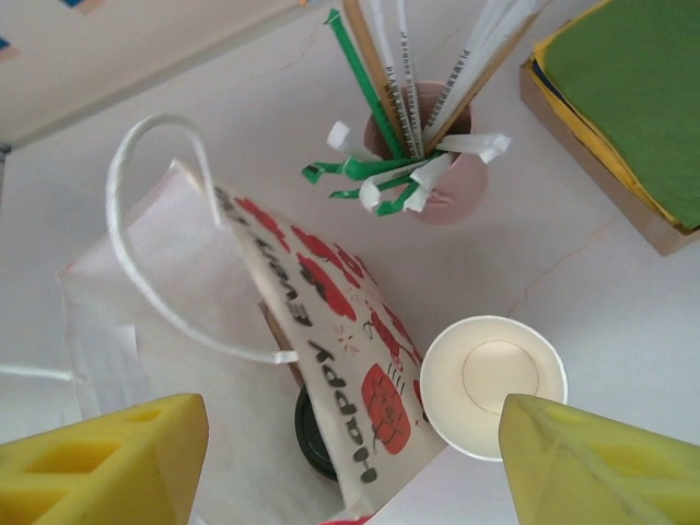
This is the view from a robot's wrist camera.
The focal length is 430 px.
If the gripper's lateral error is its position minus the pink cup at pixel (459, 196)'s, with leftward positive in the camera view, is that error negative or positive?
Positive
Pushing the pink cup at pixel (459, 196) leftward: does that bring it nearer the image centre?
Yes
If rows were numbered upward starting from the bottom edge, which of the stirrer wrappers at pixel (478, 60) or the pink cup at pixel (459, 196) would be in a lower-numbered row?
The pink cup
